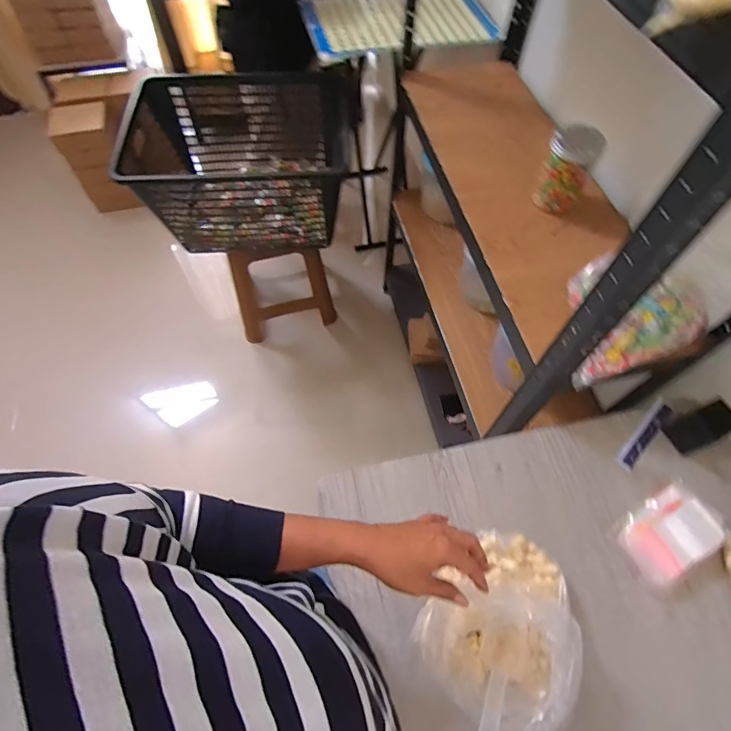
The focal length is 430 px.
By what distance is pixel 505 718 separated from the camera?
0.52 metres

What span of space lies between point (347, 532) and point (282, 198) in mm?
975

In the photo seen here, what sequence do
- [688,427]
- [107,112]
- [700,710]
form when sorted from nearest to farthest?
[700,710] < [688,427] < [107,112]

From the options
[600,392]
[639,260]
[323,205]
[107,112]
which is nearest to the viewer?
[639,260]

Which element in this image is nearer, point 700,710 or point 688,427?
point 700,710

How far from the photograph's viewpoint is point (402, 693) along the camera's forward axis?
56.2cm

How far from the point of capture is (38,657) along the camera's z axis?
0.16 meters

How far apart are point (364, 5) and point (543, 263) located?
3.278 feet

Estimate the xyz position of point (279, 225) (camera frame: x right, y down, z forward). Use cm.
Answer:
(-24.9, -40.5, 123.1)

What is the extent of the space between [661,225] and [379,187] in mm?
1969

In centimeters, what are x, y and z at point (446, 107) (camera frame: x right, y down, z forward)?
(20.4, -64.6, 107.0)

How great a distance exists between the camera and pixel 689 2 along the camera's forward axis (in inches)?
12.27

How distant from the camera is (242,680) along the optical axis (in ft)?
0.70

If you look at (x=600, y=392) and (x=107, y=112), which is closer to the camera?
(x=600, y=392)

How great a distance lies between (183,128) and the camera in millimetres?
1353

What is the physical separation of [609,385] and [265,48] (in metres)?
1.62

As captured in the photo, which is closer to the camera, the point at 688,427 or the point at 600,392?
the point at 688,427

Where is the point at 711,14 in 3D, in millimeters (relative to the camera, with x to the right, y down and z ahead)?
(250, -254, 308)

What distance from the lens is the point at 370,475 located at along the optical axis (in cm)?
70.6

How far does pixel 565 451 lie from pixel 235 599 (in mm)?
618

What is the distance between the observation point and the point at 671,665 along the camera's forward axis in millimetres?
578

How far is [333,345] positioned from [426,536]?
5.060 ft

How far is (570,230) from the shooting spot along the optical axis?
0.85 meters
